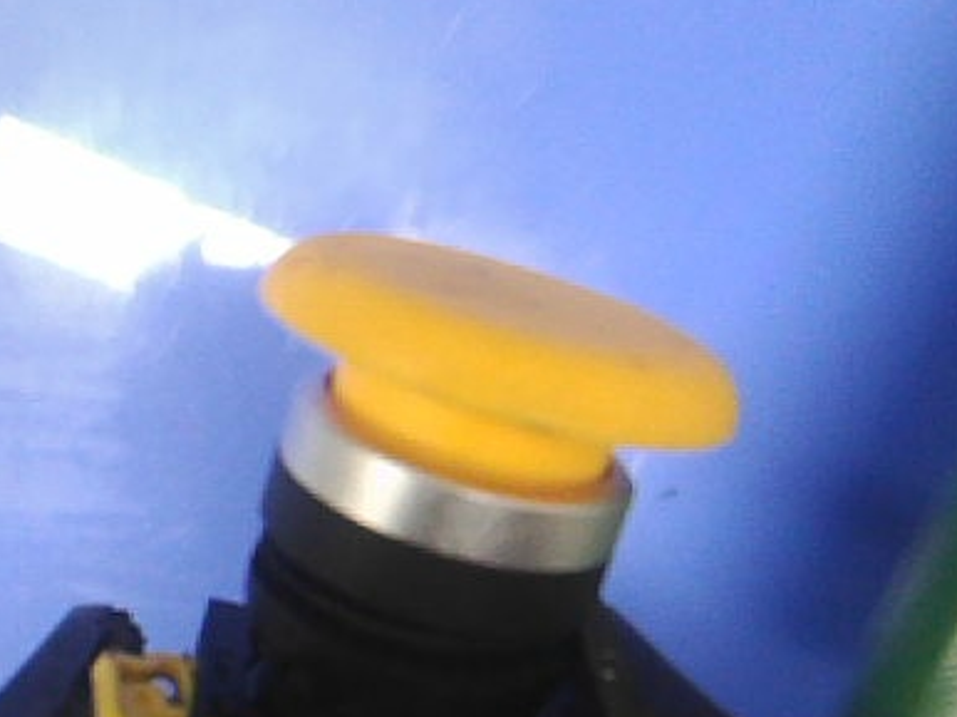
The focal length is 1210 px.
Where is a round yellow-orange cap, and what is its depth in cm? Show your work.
Location: (494, 375)
Edges: (263, 298), (705, 445)
Span in the image = sqrt((705 - 263)**2 + (445 - 298)**2) = 466 px
Physical span ~ 4.1 cm
Depth = focal length * physical span / span in the image = 1210 * 4.1 / 466 = 10.6 cm
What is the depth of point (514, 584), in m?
0.100
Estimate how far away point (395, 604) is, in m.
0.100
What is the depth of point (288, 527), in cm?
10.4
